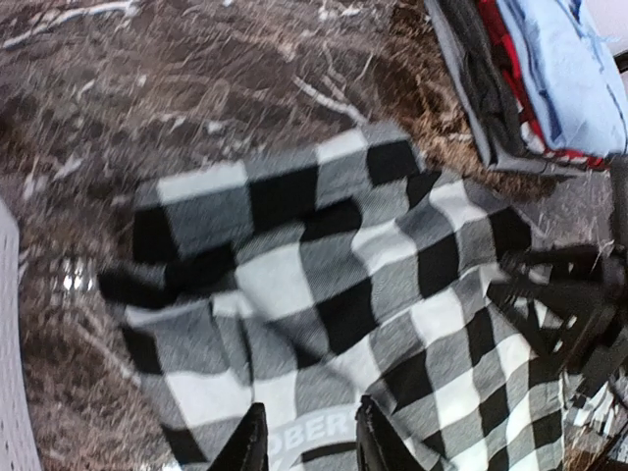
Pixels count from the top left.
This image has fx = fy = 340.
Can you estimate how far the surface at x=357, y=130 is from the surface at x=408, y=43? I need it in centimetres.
Somewhere around 12.5 cm.
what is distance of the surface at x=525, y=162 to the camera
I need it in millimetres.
It's roughly 256 mm from the lens.
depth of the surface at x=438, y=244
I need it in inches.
That's 8.9 in.
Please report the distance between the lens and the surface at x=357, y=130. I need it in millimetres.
Approximately 220 mm.
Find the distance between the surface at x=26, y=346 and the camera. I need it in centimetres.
The depth is 14.4 cm.
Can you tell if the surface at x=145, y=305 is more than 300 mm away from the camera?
no
